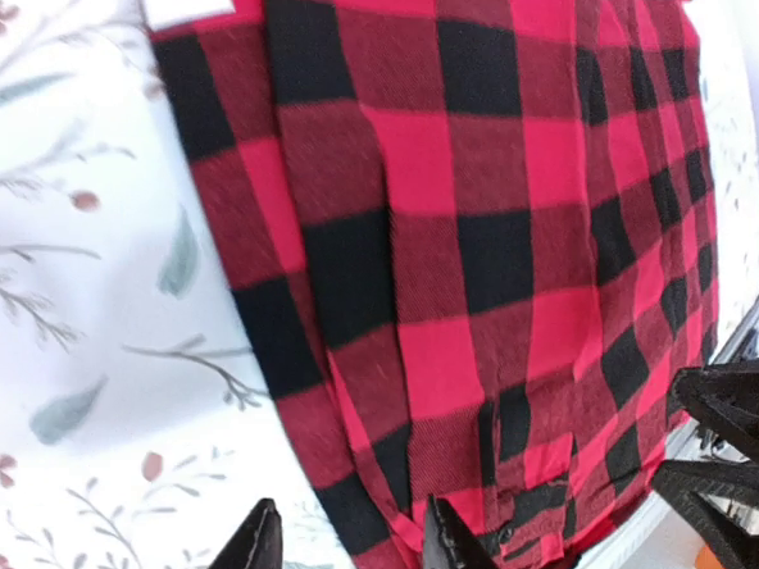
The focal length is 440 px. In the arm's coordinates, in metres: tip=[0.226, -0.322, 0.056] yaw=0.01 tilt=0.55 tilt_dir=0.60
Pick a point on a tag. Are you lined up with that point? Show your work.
Tag: pixel (181, 12)
Where the gripper would land: (283, 431)
Error right in the image ≈ -0.032 m
Error up in the image ≈ 0.131 m
Image right, in the arm's axes = (cos(yaw), sin(yaw)) = (cos(0.01), sin(0.01)) = (1.000, 0.010)
Image up, in the arm's axes = (-sin(yaw), cos(yaw)) = (-0.010, 1.000)
Move = error right × image right + error up × image up = -0.032 × (1.000, 0.010) + 0.131 × (-0.010, 1.000) = (-0.033, 0.131) m
Goal = tip + move = (0.226, -0.322) + (-0.033, 0.131) = (0.193, -0.191) m
Distance to move = √((-0.033)² + 0.131²) = 0.135 m
Lined up (within 0.02 m)? 0.135 ≥ 0.02, so no
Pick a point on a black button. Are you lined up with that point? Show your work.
Black button: pixel (505, 532)
Where the gripper would land: (283, 431)
Error right in the image ≈ 0.098 m
Error up in the image ≈ -0.074 m
Image right, in the arm's axes = (cos(yaw), sin(yaw)) = (cos(0.01), sin(0.01)) = (1.000, 0.010)
Image up, in the arm's axes = (-sin(yaw), cos(yaw)) = (-0.010, 1.000)
Move = error right × image right + error up × image up = 0.098 × (1.000, 0.010) + (-0.074) × (-0.010, 1.000) = (0.099, -0.073) m
Goal = tip + move = (0.226, -0.322) + (0.099, -0.073) = (0.325, -0.395) m
Distance to move = √(0.099² + (-0.073)²) = 0.123 m
Lined up (within 0.02 m)? 0.123 ≥ 0.02, so no
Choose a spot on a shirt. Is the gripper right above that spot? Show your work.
Shirt: pixel (454, 186)
Where the gripper would land: (283, 431)
Error right in the image ≈ 0.061 m
Error up in the image ≈ 0.080 m
Image right, in the arm's axes = (cos(yaw), sin(yaw)) = (cos(0.01), sin(0.01)) = (1.000, 0.010)
Image up, in the arm's axes = (-sin(yaw), cos(yaw)) = (-0.010, 1.000)
Move = error right × image right + error up × image up = 0.061 × (1.000, 0.010) + 0.080 × (-0.010, 1.000) = (0.060, 0.081) m
Goal = tip + move = (0.226, -0.322) + (0.060, 0.081) = (0.286, -0.241) m
Distance to move = √(0.060² + 0.081²) = 0.101 m
Lined up (within 0.02 m)? 0.101 ≥ 0.02, so no
